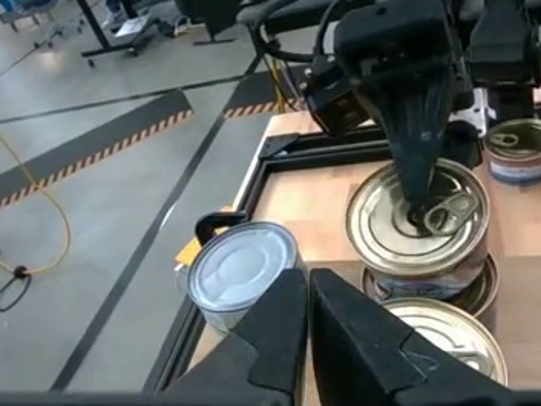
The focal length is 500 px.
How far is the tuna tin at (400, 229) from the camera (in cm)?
28.1
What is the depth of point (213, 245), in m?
0.385
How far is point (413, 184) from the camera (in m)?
0.279
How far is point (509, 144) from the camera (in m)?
0.625
